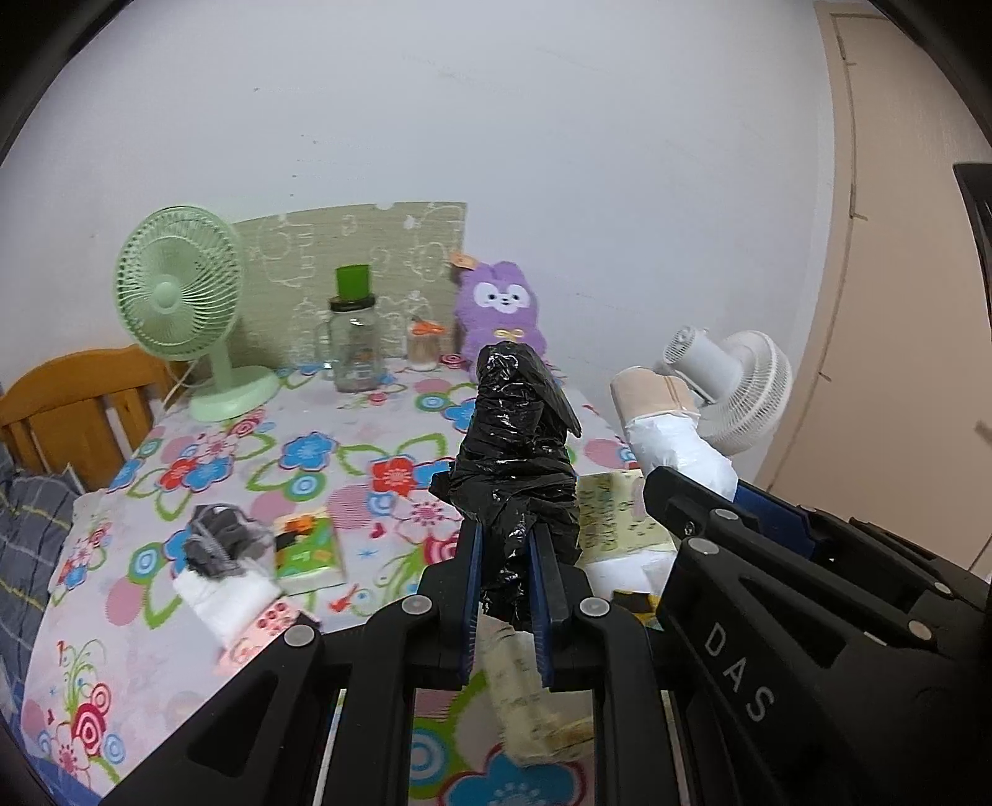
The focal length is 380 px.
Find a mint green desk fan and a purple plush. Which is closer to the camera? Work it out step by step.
Mint green desk fan: at (198, 286), depth ≈ 33.3 cm
Purple plush: at (497, 303), depth ≈ 57.9 cm
Depths: 33.3 < 57.9
Closer: mint green desk fan
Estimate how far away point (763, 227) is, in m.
0.694
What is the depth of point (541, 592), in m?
0.082
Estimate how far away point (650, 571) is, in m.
0.287
